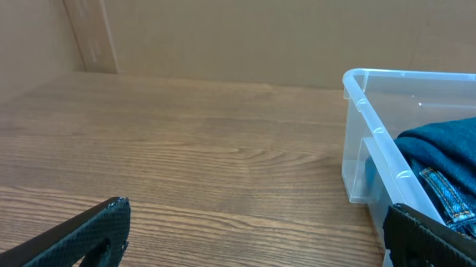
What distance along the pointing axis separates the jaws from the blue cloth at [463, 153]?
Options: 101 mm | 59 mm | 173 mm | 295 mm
101 mm
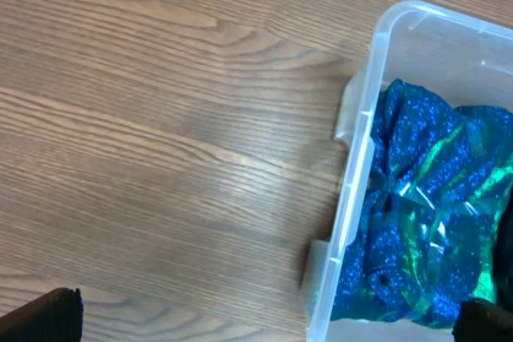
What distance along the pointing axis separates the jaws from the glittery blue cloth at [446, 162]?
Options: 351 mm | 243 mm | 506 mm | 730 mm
243 mm
